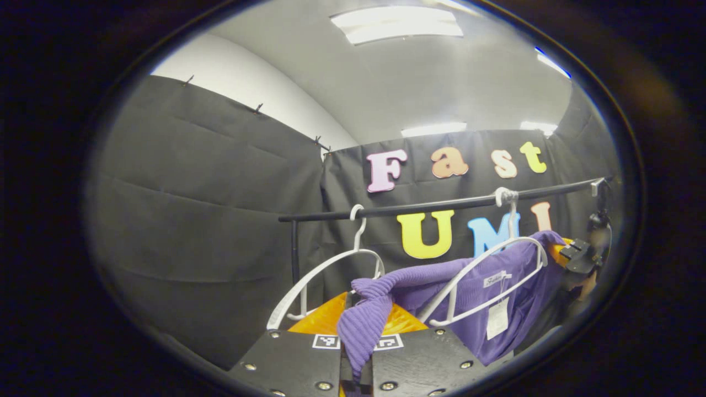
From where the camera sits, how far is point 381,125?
2615 millimetres

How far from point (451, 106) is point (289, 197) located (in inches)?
99.26

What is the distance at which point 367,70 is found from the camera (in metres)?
1.50

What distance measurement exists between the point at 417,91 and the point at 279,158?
6.587ft

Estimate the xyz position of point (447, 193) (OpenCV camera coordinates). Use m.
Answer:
(0.551, -0.051, 0.924)

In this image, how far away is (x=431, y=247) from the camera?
840 mm

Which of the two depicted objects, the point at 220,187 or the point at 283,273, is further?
the point at 283,273

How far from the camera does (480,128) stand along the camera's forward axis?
214.8 cm

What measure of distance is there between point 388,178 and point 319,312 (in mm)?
1075

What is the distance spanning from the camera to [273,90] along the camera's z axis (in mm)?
1294

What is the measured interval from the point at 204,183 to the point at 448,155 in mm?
1391

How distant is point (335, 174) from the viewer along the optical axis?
130.0 cm

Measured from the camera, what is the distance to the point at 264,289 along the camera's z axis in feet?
2.37

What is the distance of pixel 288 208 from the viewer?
1.01m

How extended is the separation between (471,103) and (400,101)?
1.08 m

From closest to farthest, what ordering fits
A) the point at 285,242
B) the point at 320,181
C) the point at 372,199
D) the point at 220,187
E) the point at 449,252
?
1. the point at 220,187
2. the point at 449,252
3. the point at 285,242
4. the point at 372,199
5. the point at 320,181

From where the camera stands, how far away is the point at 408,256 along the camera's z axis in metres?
0.88

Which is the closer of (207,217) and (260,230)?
(207,217)

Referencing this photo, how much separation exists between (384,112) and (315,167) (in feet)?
5.65

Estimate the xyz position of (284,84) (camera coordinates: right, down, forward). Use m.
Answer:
(-0.751, -1.456, 1.432)

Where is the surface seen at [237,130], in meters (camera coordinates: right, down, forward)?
(-0.676, -0.470, 0.804)

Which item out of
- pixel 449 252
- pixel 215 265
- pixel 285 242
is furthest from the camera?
pixel 285 242

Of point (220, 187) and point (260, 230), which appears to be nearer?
point (220, 187)
